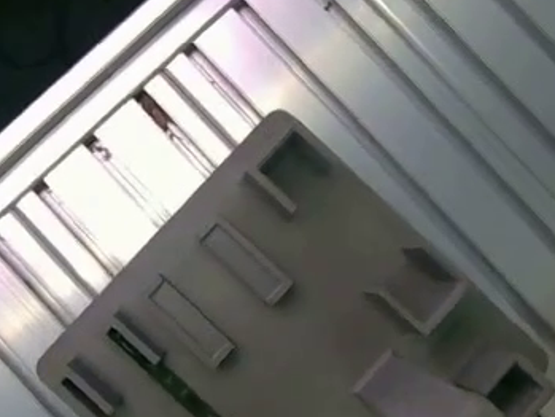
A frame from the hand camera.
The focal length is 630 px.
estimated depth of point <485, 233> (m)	0.379
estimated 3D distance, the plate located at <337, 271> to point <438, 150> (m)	0.094
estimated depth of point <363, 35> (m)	0.384
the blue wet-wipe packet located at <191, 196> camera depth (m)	blue wet-wipe packet not visible
